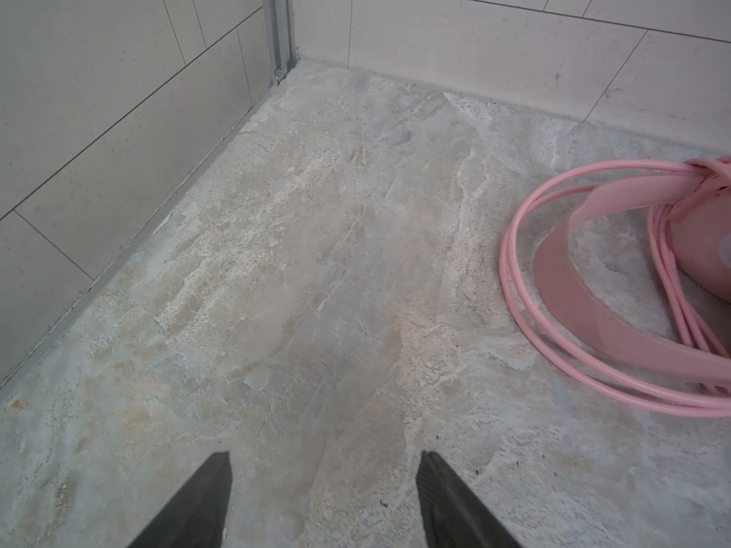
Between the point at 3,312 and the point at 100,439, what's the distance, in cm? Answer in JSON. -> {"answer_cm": 14.1}
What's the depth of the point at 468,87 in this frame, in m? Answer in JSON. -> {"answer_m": 0.432}
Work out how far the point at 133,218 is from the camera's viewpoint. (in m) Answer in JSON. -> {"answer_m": 0.294}
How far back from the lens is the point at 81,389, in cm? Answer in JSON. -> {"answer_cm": 17.8}
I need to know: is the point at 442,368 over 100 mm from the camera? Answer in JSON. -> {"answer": true}
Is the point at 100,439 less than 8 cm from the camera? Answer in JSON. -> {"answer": false}
